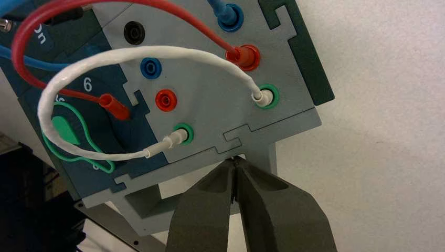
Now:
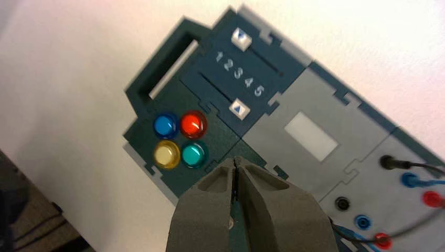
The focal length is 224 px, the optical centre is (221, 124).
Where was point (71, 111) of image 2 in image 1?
out of view
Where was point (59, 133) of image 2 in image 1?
out of view
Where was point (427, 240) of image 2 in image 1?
out of view
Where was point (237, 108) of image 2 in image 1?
out of view
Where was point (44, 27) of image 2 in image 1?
out of view
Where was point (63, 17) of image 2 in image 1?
out of view
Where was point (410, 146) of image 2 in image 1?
out of view
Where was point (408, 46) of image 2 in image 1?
out of view
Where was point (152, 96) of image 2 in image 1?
out of view
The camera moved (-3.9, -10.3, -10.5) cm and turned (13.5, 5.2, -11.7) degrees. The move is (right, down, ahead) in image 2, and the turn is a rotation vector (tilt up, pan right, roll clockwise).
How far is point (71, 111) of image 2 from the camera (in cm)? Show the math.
Same point in image 1: out of view, so can't triangulate
Estimated depth ≈ 39.9 cm
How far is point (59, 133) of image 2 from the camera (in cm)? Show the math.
Same point in image 1: out of view, so can't triangulate
Estimated depth ≈ 40.3 cm
